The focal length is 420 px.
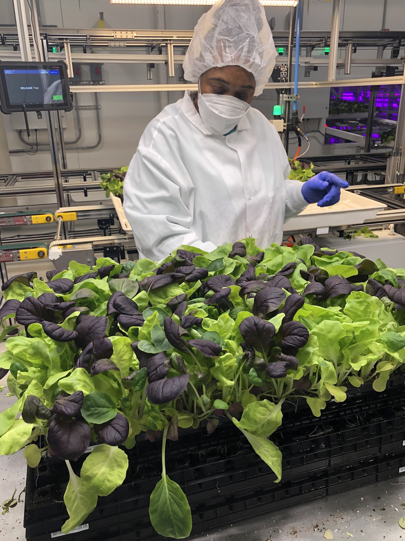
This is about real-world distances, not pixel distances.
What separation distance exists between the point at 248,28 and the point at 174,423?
1308 millimetres

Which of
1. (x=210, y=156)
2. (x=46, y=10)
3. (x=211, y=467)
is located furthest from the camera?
(x=46, y=10)

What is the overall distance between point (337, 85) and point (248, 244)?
7.06 ft

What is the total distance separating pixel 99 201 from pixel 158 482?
426cm

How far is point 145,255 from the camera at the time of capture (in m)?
1.49

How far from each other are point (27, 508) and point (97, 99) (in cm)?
512

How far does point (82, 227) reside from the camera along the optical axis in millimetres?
5009

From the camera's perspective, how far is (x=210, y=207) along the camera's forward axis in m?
1.49

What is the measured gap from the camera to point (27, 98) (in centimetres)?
199

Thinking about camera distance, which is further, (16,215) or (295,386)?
(16,215)

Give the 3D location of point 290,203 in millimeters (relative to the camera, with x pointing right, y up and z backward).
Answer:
(359, 271, -1713)

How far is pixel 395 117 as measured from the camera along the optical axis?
17.2 ft

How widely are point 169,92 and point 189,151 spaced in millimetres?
4106

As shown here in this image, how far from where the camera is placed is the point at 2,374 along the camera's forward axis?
77cm

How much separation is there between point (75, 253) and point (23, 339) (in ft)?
4.17

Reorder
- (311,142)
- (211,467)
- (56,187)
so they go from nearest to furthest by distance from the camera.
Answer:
(211,467) → (56,187) → (311,142)

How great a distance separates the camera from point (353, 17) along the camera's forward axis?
5.49 m

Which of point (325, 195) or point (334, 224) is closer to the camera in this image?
point (325, 195)

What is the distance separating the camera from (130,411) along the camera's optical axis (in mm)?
656

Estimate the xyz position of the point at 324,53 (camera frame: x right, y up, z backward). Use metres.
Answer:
(1.30, 2.30, -4.48)

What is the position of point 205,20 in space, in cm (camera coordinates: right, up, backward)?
(1, 87, -147)

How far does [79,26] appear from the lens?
472 centimetres

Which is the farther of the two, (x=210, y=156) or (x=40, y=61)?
(x=40, y=61)
